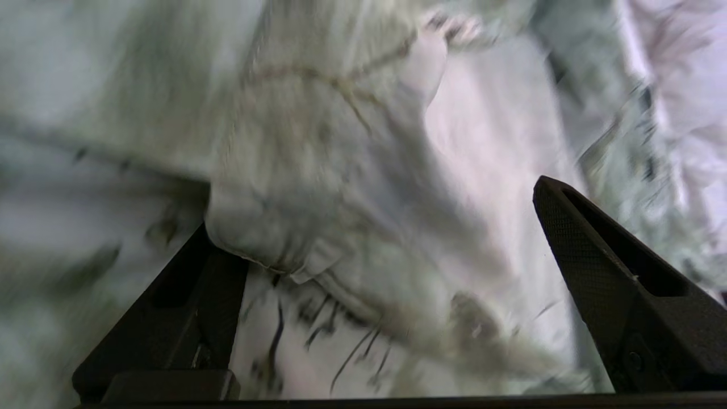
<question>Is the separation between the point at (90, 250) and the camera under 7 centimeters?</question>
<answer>no</answer>
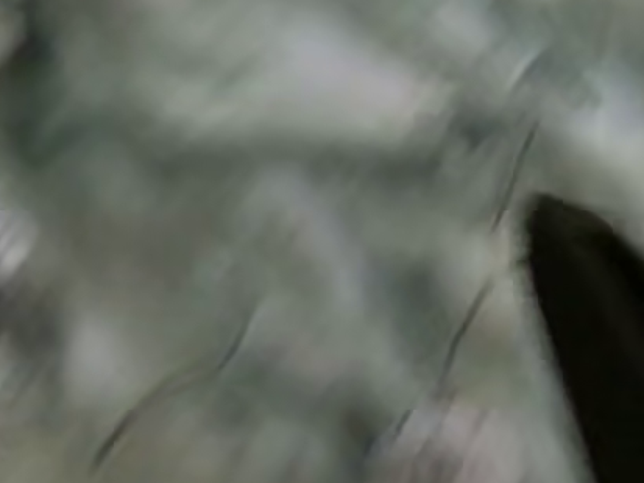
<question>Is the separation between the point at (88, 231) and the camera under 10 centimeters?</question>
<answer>no</answer>
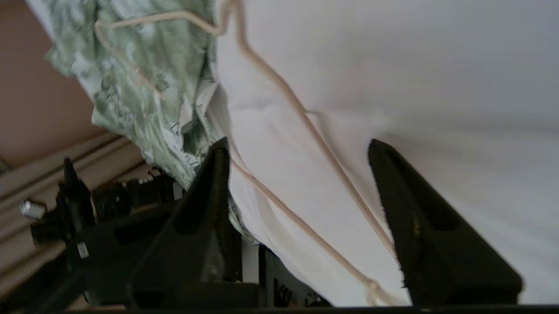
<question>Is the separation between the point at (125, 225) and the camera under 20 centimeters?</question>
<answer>no</answer>
